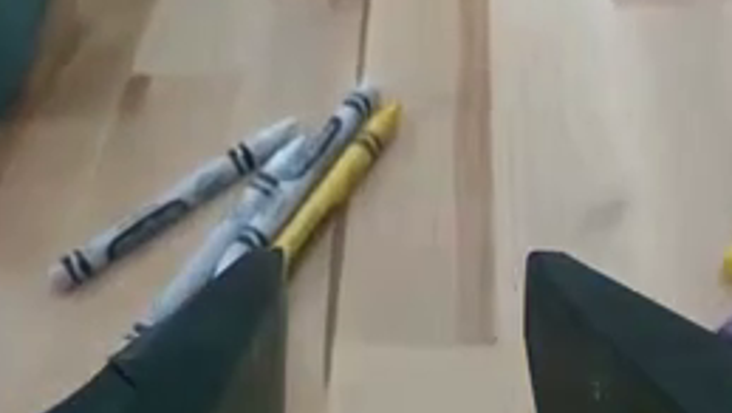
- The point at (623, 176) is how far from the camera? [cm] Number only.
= 27.4
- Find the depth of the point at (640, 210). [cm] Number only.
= 26.6
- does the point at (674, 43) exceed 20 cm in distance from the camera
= Yes.
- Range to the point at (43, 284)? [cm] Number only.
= 27.6
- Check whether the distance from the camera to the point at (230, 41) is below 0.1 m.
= No.
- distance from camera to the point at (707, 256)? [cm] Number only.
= 25.4
